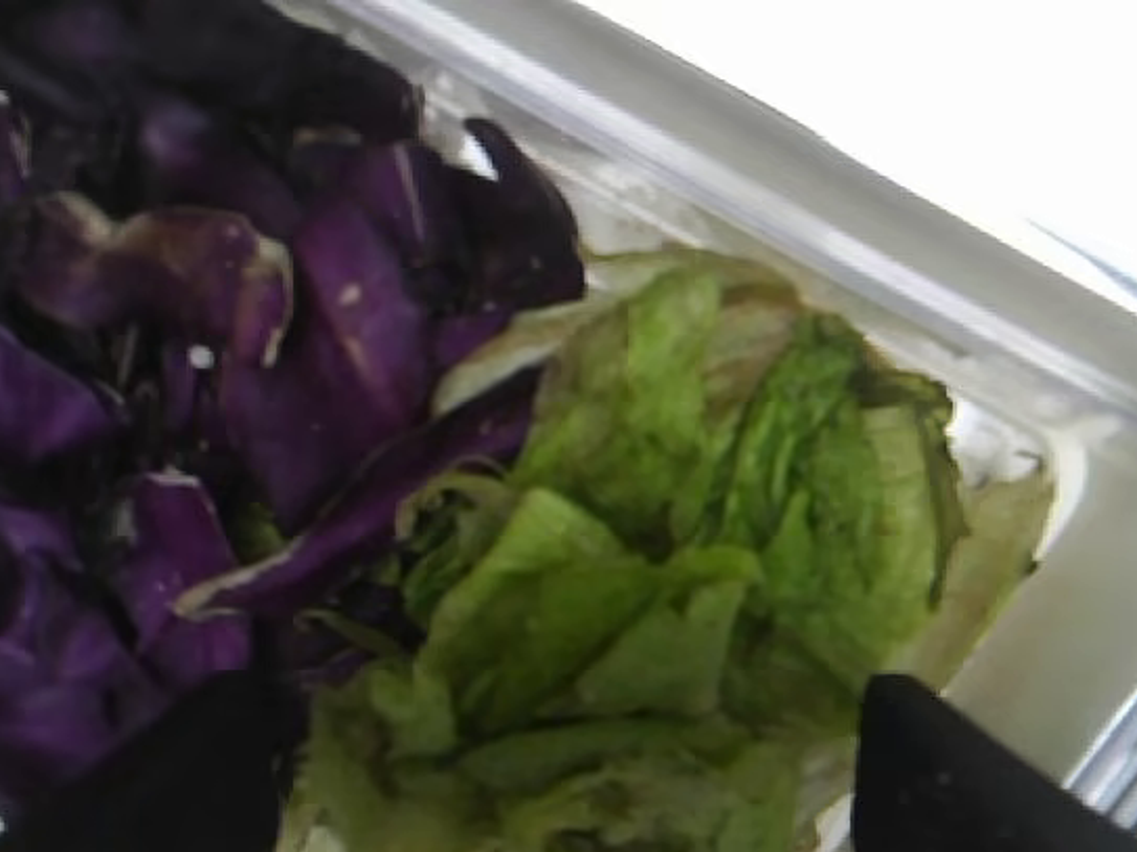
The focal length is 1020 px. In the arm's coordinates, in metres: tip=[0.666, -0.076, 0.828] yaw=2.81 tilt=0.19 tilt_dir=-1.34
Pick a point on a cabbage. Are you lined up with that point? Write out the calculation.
Cabbage: pixel (145, 421)
Where the gripper would land: (570, 730)
Error right in the image ≈ -0.062 m
Error up in the image ≈ 0.033 m
Image right, in the arm's axes = (cos(yaw), sin(yaw)) = (cos(2.81), sin(2.81)) = (-0.946, 0.326)
Image up, in the arm's axes = (-sin(yaw), cos(yaw)) = (-0.326, -0.946)
Move = error right × image right + error up × image up = -0.062 × (-0.946, 0.326) + 0.033 × (-0.326, -0.946) = (0.048, -0.051) m
Target = tip + move = (0.666, -0.076) + (0.048, -0.051) = (0.714, -0.127) m
Distance to move = √(0.048² + (-0.051)²) = 0.070 m
Lined up (within 0.02 m)? 0.070 ≥ 0.02, so no
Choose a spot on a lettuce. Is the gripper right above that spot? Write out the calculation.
Lettuce: pixel (687, 629)
Where the gripper would land: (570, 730)
Error right in the image ≈ 0.014 m
Error up in the image ≈ 0.015 m
Image right, in the arm's axes = (cos(yaw), sin(yaw)) = (cos(2.81), sin(2.81)) = (-0.946, 0.326)
Image up, in the arm's axes = (-sin(yaw), cos(yaw)) = (-0.326, -0.946)
Move = error right × image right + error up × image up = 0.014 × (-0.946, 0.326) + 0.015 × (-0.326, -0.946) = (-0.018, -0.010) m
Target = tip + move = (0.666, -0.076) + (-0.018, -0.010) = (0.648, -0.086) m
Distance to move = √((-0.018)² + (-0.010)²) = 0.021 m
Lined up (within 0.02 m)? 0.021 ≥ 0.02, so no
